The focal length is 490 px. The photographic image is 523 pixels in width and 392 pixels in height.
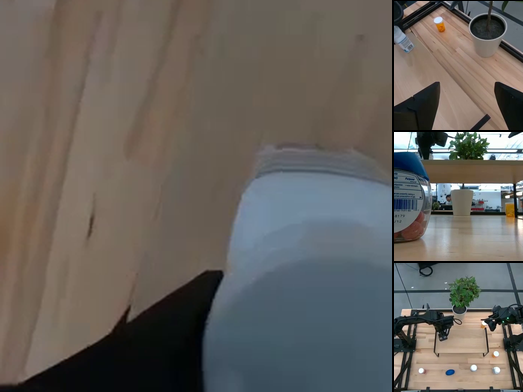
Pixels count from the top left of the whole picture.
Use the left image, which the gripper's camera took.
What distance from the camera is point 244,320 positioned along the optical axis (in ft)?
0.235

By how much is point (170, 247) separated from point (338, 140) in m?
0.061

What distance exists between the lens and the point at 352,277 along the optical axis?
0.224 feet

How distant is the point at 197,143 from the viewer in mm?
147

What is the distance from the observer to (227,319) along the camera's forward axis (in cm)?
7.2

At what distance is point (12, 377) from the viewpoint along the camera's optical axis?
36.2 cm

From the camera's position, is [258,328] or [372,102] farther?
[372,102]

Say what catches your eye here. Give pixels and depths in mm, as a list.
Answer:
- white cap (328,337): 70 mm

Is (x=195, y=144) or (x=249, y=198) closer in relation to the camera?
(x=249, y=198)

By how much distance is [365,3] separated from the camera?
0.130 m

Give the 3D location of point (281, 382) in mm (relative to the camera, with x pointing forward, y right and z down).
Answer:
(72, 13, 28)

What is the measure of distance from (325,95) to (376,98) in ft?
0.049

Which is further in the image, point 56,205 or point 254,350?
point 56,205

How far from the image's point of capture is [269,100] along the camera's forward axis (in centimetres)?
14.0

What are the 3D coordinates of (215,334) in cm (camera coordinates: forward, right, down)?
(7.3, 0.3, 2.1)

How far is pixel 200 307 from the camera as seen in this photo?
3.38 inches

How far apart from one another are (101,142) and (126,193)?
34 mm

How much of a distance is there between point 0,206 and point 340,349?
0.983 feet
